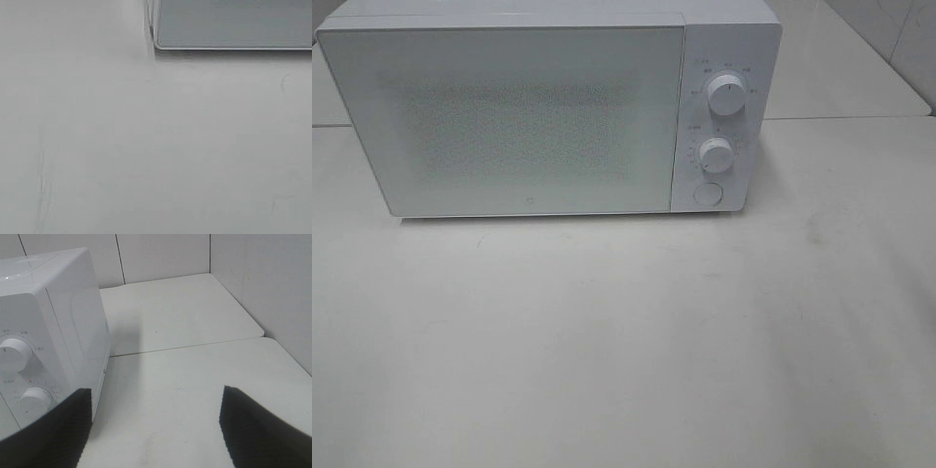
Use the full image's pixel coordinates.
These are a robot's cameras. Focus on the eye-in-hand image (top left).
What's the distance from my viewpoint to the faint hairline scratch at column 41, row 187? Measure in m. Round it.
roughly 0.44 meters
the point at column 141, row 1 vs the point at column 70, row 199, which is further away
the point at column 141, row 1
Camera-to-point at column 17, row 162 range? Measure in m. Round it.
roughly 0.46 meters
Between the point at column 70, row 199 and the point at column 82, row 220, how far is it? Measure in m. Round it.
roughly 0.02 meters
What's the distance between the point at column 223, row 162 and the faint hairline scratch at column 41, row 187? Measure in m. Round it.
roughly 0.14 meters
What's the depth of the point at column 223, row 162 in this frame? Measure in m. Round it.
roughly 0.47 meters
Find out if the point at column 43, row 116 is farther than 0.3 meters from the camera
Write 1 for yes and 0 for no.
1
Need depth of the point at column 82, row 220 from the camera. Measure in m. Round it.
roughly 0.43 meters
